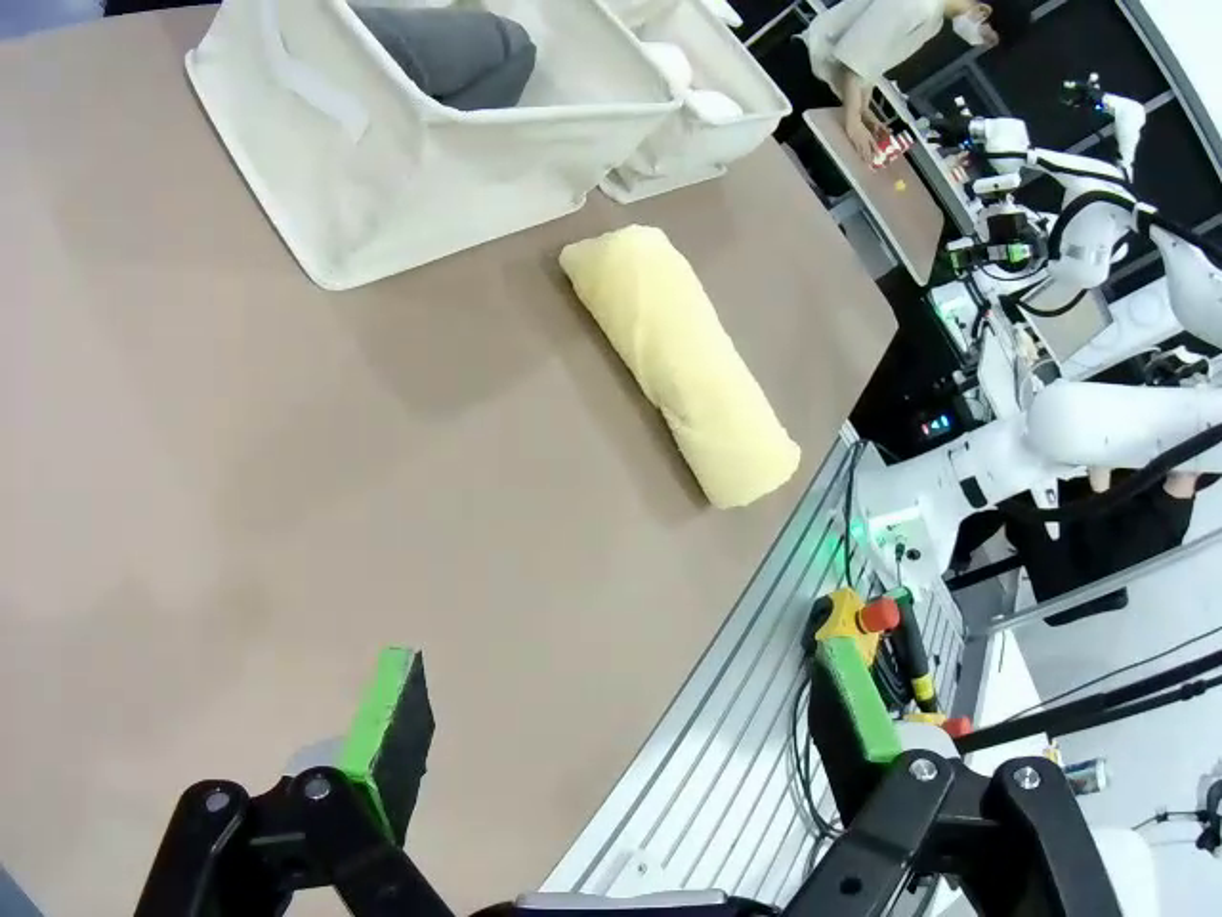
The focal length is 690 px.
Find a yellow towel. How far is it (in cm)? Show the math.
Position in the image: (634, 281)
Opposite edges: (606, 235), (769, 491)
Size in pixels = √((769 - 606)² + (491 - 235)²) = 303 px
True size ≈ 21.2 cm
Depth = focal length · true size / size in pixels = 690 · 21.2 / 303 = 48.3 cm
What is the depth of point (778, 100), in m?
0.715
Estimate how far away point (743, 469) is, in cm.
47.0
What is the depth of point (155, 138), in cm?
31.1
